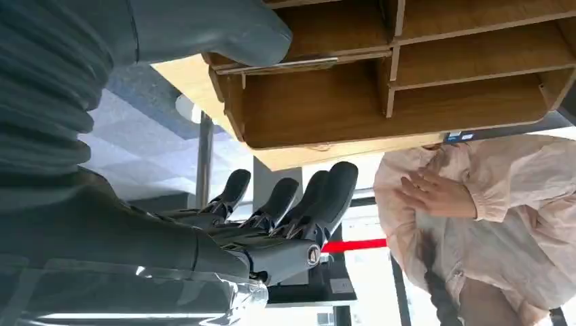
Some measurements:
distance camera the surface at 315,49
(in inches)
About 6.2 inches.

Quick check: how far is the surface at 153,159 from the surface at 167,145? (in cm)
It comes to 30.4 centimeters.

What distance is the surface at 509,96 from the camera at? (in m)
The surface at 509,96 sits about 0.184 meters away.

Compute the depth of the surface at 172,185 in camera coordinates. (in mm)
2868 millimeters or so.

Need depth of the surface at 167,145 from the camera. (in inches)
It's 79.3 inches away.

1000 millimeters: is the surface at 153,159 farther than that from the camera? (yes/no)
Yes.

